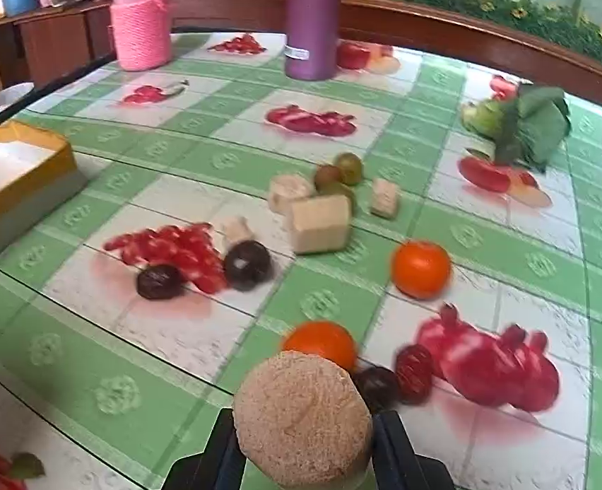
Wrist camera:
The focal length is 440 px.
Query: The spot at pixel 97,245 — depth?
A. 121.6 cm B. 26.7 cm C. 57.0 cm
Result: B
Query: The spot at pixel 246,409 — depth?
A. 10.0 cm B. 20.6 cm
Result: A
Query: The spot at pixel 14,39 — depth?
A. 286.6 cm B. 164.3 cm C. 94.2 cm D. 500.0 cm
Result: B
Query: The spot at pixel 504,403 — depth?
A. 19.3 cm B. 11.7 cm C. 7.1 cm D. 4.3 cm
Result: A
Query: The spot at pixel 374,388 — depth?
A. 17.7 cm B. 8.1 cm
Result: A
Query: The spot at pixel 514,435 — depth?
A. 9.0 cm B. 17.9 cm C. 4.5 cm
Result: B
